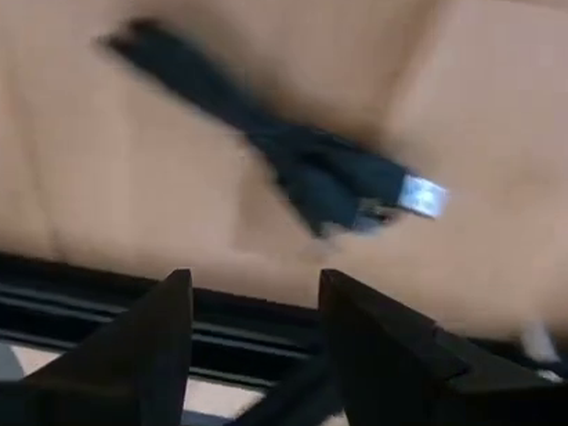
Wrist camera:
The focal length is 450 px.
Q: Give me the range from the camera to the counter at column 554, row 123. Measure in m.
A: 0.162 metres or so.
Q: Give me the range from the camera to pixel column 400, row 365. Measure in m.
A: Somewhere near 0.075 metres.
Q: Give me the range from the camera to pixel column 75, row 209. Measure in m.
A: It's roughly 0.208 metres from the lens.
